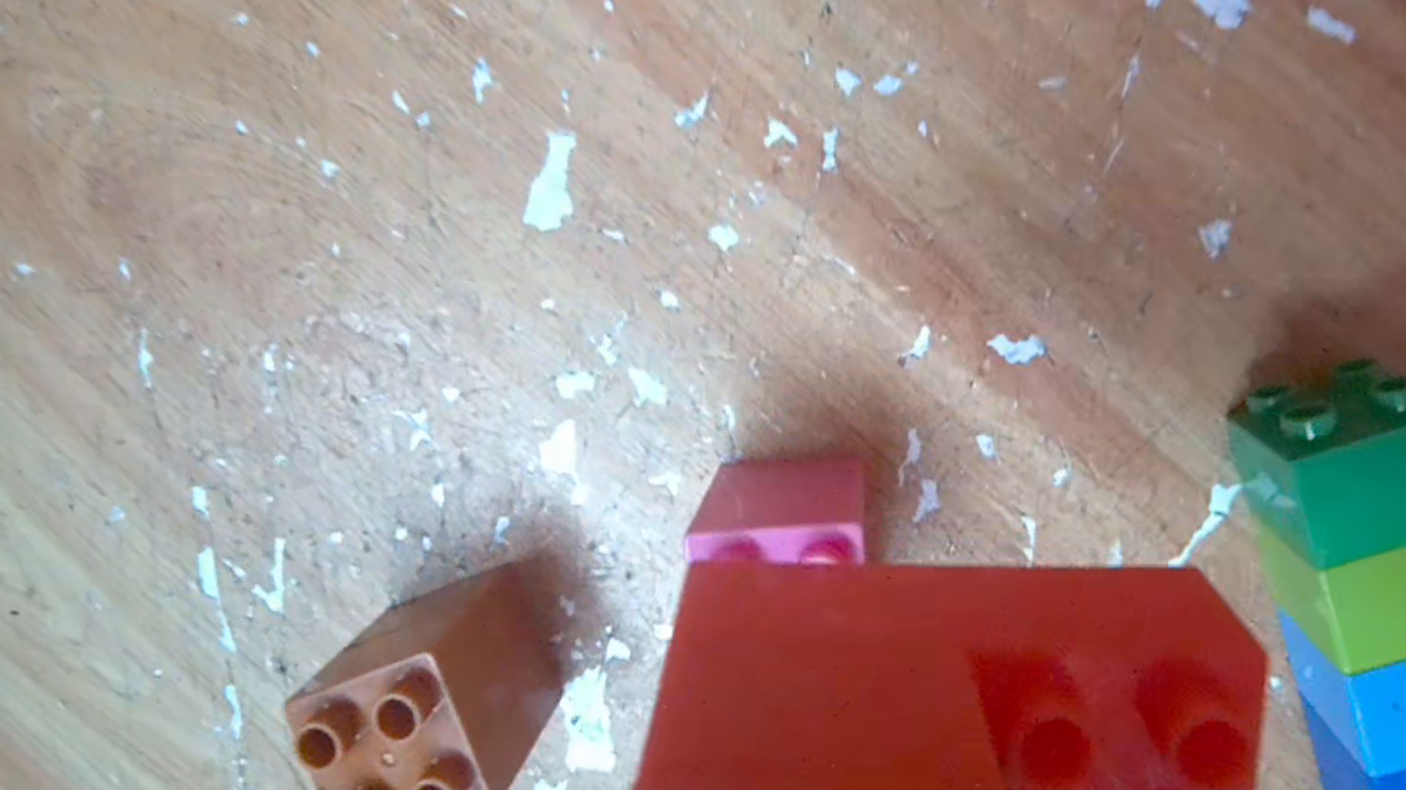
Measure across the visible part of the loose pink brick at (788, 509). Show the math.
Actual span: about 3.2 cm
Endpoints: (696, 511), (867, 509)
Apparent span = sqrt((867 - 696)^2 + (511 - 509)^2) = 171 px
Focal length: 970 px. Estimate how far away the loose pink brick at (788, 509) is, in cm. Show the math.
Distance = focal length * actual span / apparent span = 970 * 3.2 / 171 = 18.2 cm
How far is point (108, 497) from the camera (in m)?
0.216
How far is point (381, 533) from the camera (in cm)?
21.3
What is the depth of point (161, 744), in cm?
22.3
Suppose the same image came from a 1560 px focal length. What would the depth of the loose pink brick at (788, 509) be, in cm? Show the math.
Distance = focal length * actual span / apparent span = 1560 * 3.2 / 171 = 29.2 cm
